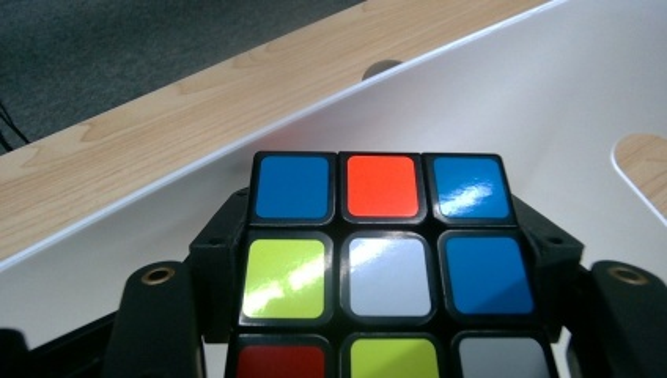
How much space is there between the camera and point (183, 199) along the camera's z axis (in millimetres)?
87

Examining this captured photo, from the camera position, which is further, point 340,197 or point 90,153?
point 90,153

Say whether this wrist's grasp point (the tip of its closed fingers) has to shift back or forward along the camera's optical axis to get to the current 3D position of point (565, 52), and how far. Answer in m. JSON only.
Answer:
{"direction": "forward", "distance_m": 0.018}

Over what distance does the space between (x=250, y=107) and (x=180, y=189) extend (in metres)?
0.186

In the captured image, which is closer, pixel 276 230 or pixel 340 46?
pixel 276 230

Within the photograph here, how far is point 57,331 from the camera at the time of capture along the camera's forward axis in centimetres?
10.4

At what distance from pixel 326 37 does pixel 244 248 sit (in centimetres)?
25.2

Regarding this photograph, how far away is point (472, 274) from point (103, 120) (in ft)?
0.897

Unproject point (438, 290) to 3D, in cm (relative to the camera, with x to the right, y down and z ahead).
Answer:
(2.1, 2.0, 6.8)

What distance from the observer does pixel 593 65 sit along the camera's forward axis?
136 millimetres

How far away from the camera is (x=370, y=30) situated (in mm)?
286

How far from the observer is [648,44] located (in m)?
0.120

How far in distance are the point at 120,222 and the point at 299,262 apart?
4.5 centimetres

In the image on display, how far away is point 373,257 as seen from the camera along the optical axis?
0.072 m

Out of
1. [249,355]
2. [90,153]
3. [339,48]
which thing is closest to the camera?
[249,355]

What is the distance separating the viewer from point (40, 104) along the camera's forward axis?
0.961 metres

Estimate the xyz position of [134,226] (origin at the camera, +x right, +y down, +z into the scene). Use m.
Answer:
(-0.050, 0.009, 0.085)

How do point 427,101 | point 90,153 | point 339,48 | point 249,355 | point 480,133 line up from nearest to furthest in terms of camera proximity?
point 249,355 → point 427,101 → point 480,133 → point 90,153 → point 339,48

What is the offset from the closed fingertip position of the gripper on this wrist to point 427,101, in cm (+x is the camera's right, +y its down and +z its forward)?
(2.3, -3.8, 0.6)

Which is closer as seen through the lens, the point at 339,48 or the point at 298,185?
the point at 298,185

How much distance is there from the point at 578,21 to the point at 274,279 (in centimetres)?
13.3

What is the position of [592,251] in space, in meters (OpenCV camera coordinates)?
(0.140, 0.033, 0.184)

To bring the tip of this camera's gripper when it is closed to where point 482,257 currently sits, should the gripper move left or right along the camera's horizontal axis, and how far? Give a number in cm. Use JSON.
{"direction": "right", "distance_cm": 2.2}

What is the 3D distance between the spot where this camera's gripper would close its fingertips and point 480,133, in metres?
0.099

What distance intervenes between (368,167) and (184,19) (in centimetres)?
123.3

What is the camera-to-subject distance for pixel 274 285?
6.8cm

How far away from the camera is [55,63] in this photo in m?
1.006
